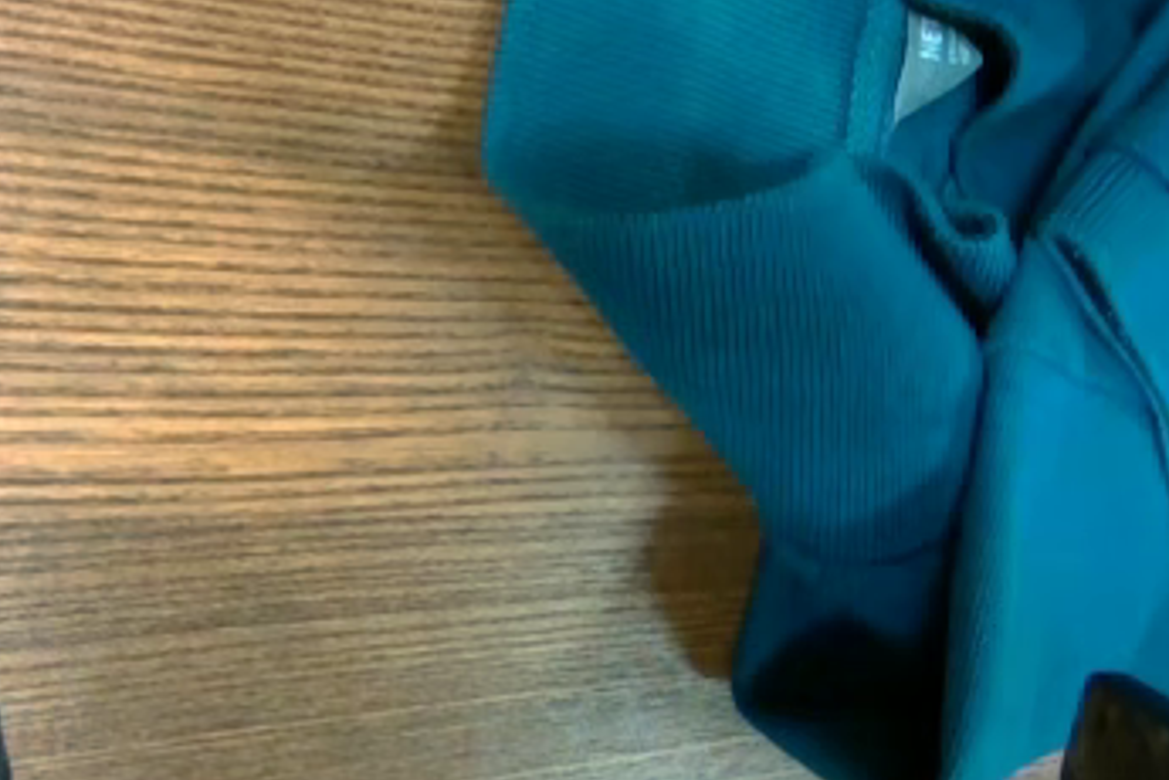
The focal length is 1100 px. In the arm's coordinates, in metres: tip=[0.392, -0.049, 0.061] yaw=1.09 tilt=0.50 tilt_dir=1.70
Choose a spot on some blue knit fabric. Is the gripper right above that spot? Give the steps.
Blue knit fabric: pixel (1133, 347)
Spot straight below the gripper: (330, 484)
Gap right in the image ≈ 0.150 m
Gap up in the image ≈ 0.013 m
Image right, in the arm's axes = (cos(yaw), sin(yaw)) = (cos(1.09), sin(1.09)) = (0.462, 0.887)
Image up, in the arm's axes = (-sin(yaw), cos(yaw)) = (-0.887, 0.462)
Move = gap right × image right + gap up × image up = 0.150 × (0.462, 0.887) + 0.013 × (-0.887, 0.462) = (0.058, 0.139) m
New position = tip + move = (0.392, -0.049) + (0.058, 0.139) = (0.450, 0.090) m
Distance to move = √(0.058² + 0.139²) = 0.151 m
Lined up (within 0.02 m)? 0.151 ≥ 0.02, so no
